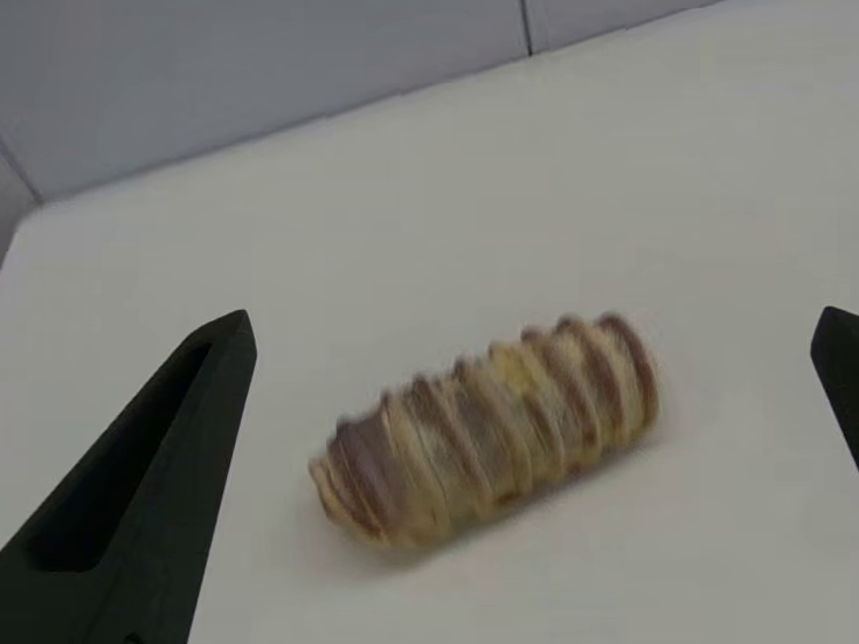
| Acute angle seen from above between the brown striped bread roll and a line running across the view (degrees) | 21 |
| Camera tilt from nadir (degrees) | 49 |
